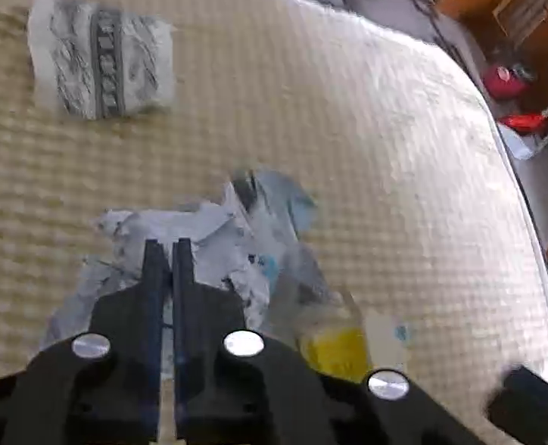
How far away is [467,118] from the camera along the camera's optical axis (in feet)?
1.430

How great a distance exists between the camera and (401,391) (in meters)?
0.076

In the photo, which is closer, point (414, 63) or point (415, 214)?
point (415, 214)

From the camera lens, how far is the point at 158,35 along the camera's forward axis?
233mm

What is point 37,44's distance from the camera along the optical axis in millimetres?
209

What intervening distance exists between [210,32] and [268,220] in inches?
6.79

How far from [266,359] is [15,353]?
15.1 cm

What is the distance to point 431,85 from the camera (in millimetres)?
430

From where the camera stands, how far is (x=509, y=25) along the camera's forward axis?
229.3 cm

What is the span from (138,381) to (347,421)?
37 mm

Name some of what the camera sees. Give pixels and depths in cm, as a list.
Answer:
- printed paper wad (103,62): 22.3 cm
- crumpled white paper (213,238): 18.8 cm

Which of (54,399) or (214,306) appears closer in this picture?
(54,399)

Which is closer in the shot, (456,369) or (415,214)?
(456,369)

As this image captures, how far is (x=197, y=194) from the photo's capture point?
10.12 inches

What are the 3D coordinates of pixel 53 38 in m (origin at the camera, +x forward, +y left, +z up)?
(0.212, 0.115, 0.096)

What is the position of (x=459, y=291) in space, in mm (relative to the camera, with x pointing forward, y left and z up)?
(328, -140, -56)

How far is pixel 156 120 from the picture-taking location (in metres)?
0.263

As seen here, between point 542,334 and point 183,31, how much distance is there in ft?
1.297
